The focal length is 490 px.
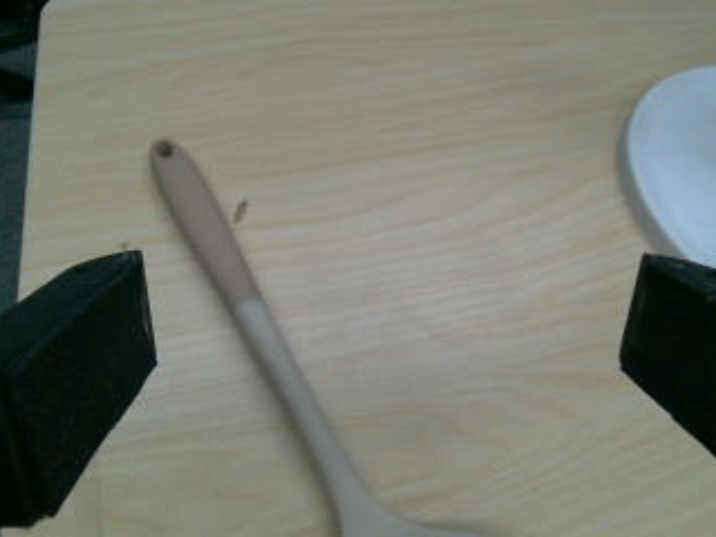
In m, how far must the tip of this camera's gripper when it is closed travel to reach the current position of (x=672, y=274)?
0.053

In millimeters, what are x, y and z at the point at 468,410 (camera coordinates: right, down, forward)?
(50, 64, 217)

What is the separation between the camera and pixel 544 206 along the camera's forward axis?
27.6cm

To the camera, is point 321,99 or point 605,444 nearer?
point 605,444

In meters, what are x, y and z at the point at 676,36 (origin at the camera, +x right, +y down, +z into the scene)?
(0.239, -0.174, 0.364)

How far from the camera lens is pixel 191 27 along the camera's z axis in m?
0.330

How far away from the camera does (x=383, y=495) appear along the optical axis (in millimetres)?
198

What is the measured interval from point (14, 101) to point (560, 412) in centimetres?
134.2

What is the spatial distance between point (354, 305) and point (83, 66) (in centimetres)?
23.7

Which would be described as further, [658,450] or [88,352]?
[658,450]

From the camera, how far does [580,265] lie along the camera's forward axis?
25.9 cm

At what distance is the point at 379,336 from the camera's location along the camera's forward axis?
23.2cm

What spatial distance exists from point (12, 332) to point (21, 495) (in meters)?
0.021

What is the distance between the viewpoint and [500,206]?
0.274 meters

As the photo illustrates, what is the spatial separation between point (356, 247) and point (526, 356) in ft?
0.327

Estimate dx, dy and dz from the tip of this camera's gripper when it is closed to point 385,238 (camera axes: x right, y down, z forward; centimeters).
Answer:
(0.6, -1.8, 14.7)

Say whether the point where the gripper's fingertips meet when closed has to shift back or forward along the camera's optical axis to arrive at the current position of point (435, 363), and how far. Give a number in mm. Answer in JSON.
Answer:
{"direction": "forward", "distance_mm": 115}

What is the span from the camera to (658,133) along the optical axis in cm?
29.6

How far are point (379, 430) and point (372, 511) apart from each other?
3.4 centimetres

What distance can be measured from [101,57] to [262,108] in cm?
11.5

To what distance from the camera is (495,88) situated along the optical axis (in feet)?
1.055

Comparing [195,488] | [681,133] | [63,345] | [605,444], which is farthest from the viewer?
[681,133]

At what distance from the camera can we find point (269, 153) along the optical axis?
0.281 metres

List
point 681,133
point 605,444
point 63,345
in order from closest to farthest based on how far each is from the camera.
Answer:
point 63,345 < point 605,444 < point 681,133

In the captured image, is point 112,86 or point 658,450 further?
point 112,86

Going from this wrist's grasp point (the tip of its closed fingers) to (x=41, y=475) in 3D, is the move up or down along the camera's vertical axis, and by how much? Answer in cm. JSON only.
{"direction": "down", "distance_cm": 2.4}

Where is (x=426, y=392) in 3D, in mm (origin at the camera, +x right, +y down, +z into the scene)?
(31, 56, 220)
